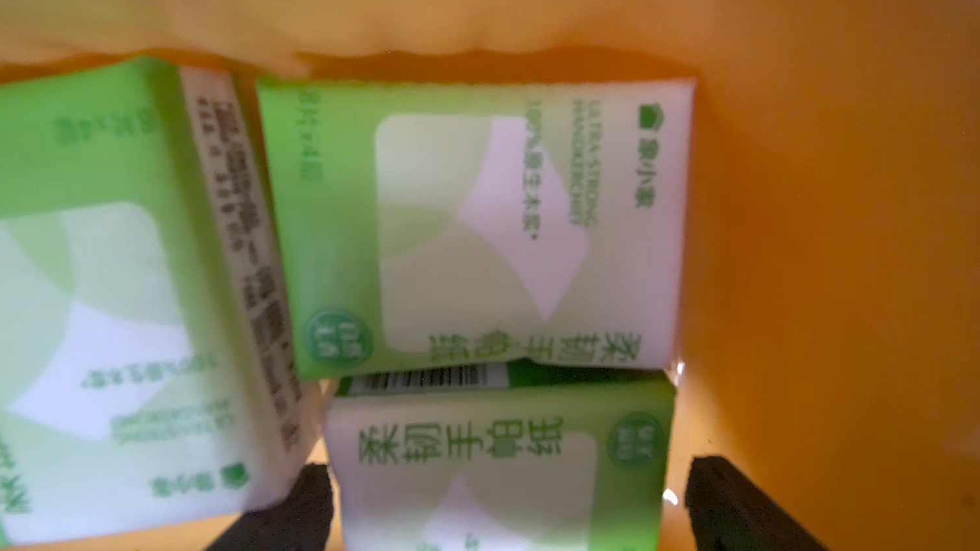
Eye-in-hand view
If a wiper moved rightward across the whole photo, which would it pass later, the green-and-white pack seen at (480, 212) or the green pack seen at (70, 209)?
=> The green-and-white pack.
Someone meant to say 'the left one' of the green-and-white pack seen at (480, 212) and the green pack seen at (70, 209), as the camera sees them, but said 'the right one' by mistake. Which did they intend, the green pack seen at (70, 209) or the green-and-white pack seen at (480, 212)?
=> The green pack.
